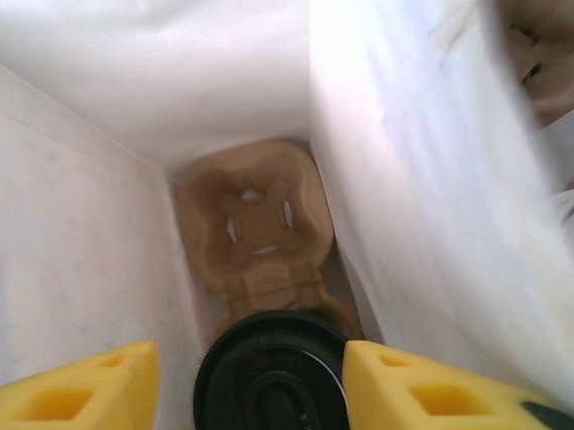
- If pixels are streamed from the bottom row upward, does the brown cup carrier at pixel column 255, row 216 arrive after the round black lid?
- Yes
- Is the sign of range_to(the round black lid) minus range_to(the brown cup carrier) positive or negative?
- Negative
